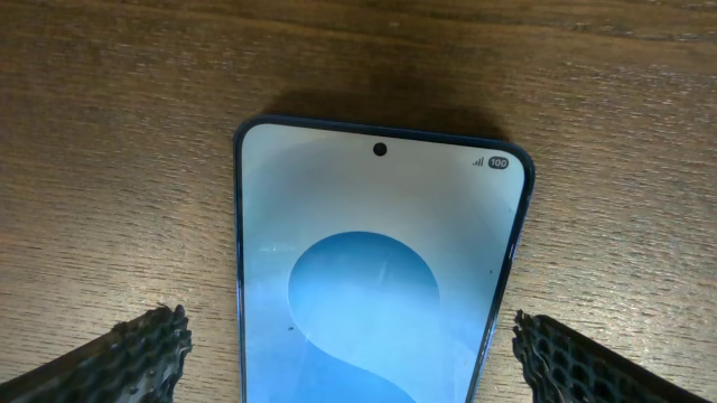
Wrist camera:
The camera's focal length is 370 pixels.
1. tcp to the phone at (x=379, y=207) along the approach axis, how far
Give it in m. Answer in a sentence.
Depth-wise, along the approach, the phone at (x=379, y=207) lies in front of the fingers by 0.015 meters.
2. lateral offset of the phone at (x=379, y=207) from the gripper fingers? Give it in m. Answer in a sentence.
Centering the tool tip on the phone at (x=379, y=207) calls for a sideways translation of 0.006 meters right.
3. vertical offset, wrist-cam image, gripper line to the phone at (x=379, y=207)
Give it in m. Answer in a sentence.
The TCP, moving up or down in the tool frame to center on the phone at (x=379, y=207), needs to go 0.029 meters up.
